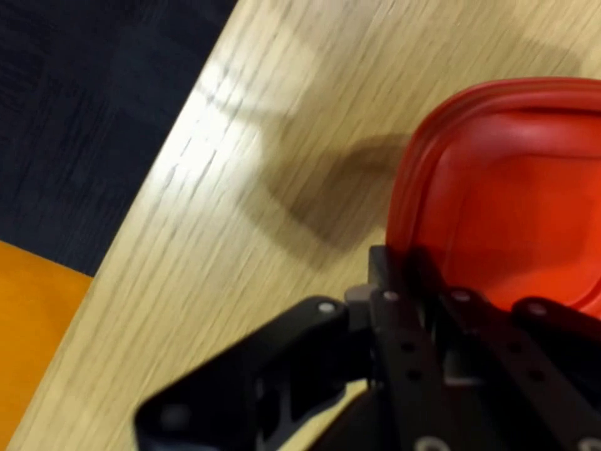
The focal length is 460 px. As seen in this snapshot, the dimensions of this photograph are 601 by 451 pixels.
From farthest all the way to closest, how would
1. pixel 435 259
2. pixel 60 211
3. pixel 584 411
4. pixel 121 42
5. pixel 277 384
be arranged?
1. pixel 60 211
2. pixel 121 42
3. pixel 435 259
4. pixel 277 384
5. pixel 584 411

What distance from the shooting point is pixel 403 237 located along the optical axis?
167 millimetres

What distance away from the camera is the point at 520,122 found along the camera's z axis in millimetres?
161

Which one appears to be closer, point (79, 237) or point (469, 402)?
point (469, 402)

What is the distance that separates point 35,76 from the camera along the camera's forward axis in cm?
94.1

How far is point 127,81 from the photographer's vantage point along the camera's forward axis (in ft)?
3.17

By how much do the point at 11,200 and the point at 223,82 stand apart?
39.15 inches

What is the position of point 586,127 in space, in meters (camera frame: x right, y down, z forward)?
(0.104, -0.036, 0.164)

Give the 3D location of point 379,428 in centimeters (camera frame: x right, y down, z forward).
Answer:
(1.4, 3.7, 8.3)

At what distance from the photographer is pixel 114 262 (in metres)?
0.26

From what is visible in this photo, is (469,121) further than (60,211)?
No

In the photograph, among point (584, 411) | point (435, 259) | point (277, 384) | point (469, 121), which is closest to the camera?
point (584, 411)

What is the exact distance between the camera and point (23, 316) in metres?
1.12

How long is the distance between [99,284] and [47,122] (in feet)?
2.82

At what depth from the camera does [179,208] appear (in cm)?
25.4

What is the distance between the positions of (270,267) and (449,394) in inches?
7.51

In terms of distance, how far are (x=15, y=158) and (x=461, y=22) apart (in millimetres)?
1027

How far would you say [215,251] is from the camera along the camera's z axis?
0.26 meters

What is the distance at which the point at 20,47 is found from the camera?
36.08 inches

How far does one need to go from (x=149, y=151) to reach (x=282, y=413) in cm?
100.1

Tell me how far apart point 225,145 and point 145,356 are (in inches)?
5.55

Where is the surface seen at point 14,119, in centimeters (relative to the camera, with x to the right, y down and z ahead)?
(-58.8, -21.9, 96.7)

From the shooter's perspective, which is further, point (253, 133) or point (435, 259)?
point (253, 133)
